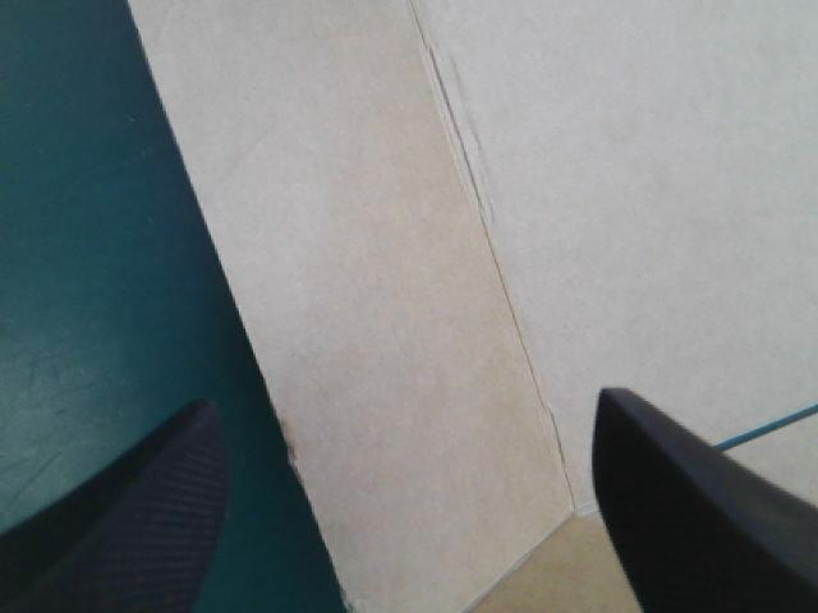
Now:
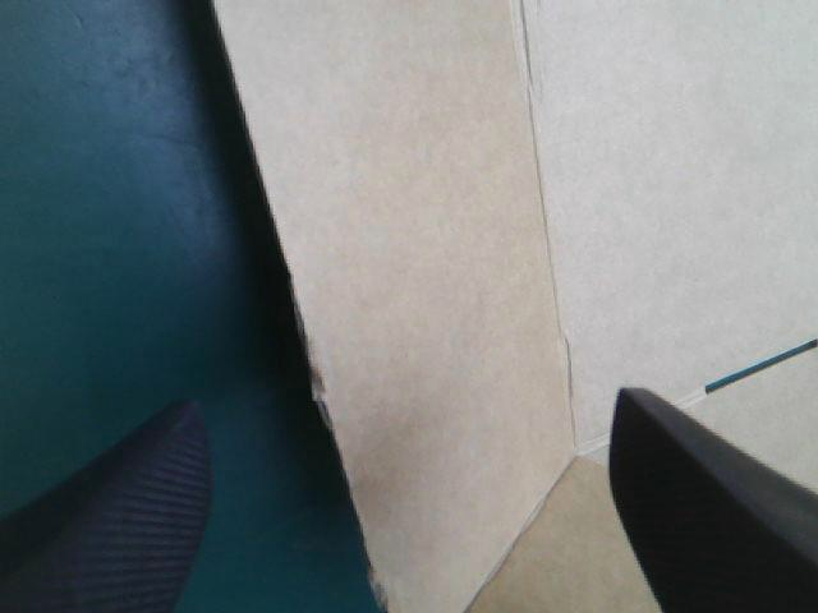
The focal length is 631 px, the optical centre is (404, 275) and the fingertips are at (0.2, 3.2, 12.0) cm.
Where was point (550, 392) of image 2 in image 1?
[533, 458]
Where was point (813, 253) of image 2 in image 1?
[809, 314]
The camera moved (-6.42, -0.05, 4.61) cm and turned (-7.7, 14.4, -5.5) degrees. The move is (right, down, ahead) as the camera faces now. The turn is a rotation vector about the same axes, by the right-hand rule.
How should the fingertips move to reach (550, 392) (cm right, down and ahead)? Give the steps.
In image 1: (533, 458)
Lens distortion: small
Without the rotation = (533, 458) rotated by (7.7, -14.4, 5.5) degrees = (358, 370)
Disparity in x = 358 - 550 = -192 px
Pixels from centre = 358 - 404 = -46 px
Depth = (focal length * move right - pixels from centre * move ahead) / disparity = (631 * (-6.42) - (-46) * 4.61) / (-192) = (-4051.02 - (-212.06)) / (-192) = -3838.96 / (-192) = 20.0 cm
Right of the camera = (x - centre x) * depth / focal length = (550 - 404) * 20.0 / 631 = 4.6 cm
Down from the camera = (y - centre y) * depth / focal length = (392 - 275) * 20.0 / 631 = 3.7 cm
From the fingertips = (right, down, depth) - fingertips = (4.6, 3.7, 20.0) - (0.2, 3.2, 12.0) = (4.4, 0.5, 8.0) cm
Between the fingers? no
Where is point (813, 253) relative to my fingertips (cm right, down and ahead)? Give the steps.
In image 1: (809, 314)
Lens distortion: small
Without the rotation = (809, 314) rotated by (7.7, -14.4, 5.5) degrees = (611, 256)
Disparity in x = 611 - 813 = -202 px
Pixels from centre = 611 - 404 = 207 px
Depth = (focal length * move right - pixels from centre * move ahead) / disparity = (631 * (-6.42) - 207 * 4.61) / (-202) = (-4051.02 - 954.27) / (-202) = -5005.29 / (-202) = 24.8 cm
Right of the camera ≈ 15.9 cm
Down from the camera ≈ -0.8 cm
From the fingertips = (right, down, depth) - fingertips = (15.9, -0.8, 24.8) - (0.2, 3.2, 12.0) = (15.7, -4.0, 12.8) cm
Between the fingers? no
